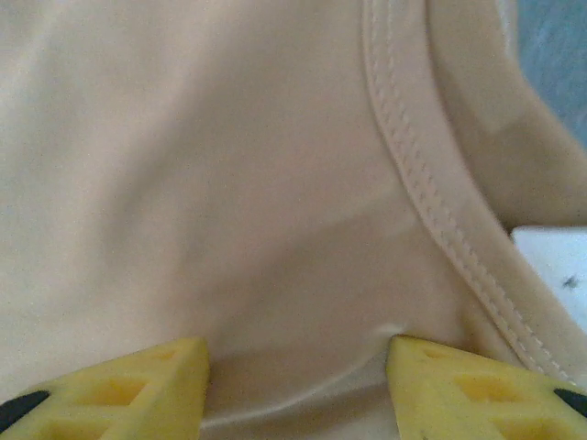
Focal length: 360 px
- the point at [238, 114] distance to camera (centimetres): 8.2
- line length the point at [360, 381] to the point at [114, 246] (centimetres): 7.6
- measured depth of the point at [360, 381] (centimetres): 9.6
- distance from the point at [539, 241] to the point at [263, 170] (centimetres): 6.4
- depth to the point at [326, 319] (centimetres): 9.3
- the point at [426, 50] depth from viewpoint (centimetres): 7.3
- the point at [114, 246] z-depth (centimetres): 9.7
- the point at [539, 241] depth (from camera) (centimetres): 7.9
